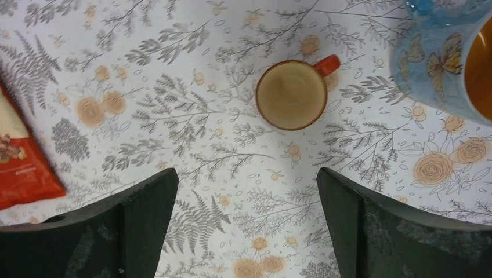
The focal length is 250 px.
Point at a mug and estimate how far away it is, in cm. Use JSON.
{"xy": [291, 87], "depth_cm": 22.8}
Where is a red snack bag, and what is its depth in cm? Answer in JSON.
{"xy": [29, 182], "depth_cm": 36.4}
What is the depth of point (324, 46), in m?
0.261
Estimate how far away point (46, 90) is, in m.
0.331
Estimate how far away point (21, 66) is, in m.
0.326
